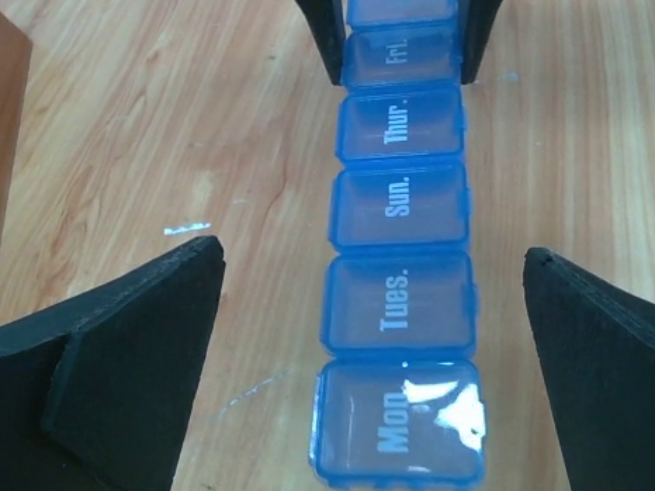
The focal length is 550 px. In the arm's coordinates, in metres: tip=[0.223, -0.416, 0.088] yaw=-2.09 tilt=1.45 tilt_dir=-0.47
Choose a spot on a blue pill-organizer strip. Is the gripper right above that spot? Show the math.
Blue pill-organizer strip: at (401, 421)
Where the gripper would land: (364, 252)
Gap right in the picture ~ 0.010 m
Gap up in the picture ~ -0.043 m
Picture right, in the arm's axes = (cos(yaw), sin(yaw)) = (cos(-2.09), sin(-2.09)) = (-0.496, -0.868)
Picture up, in the arm's axes = (-sin(yaw), cos(yaw)) = (0.868, -0.496)
Move = gap right * picture right + gap up * picture up = 0.010 * (-0.496, -0.868) + (-0.043) * (0.868, -0.496) = (-0.042, 0.013) m
Goal = tip + move = (0.223, -0.416) + (-0.042, 0.013) = (0.181, -0.403) m
Distance to move = sqrt((-0.042)**2 + 0.013**2) = 0.044 m
Lined up (within 0.02 m)? 0.044 >= 0.02, so no
